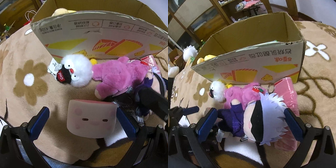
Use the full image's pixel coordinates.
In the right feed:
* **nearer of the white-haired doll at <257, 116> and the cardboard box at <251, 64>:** the white-haired doll
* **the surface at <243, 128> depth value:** 9.9 cm
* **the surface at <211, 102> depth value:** 22.6 cm
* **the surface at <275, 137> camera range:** 9.6 cm
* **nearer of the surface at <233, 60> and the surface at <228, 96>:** the surface at <233, 60>
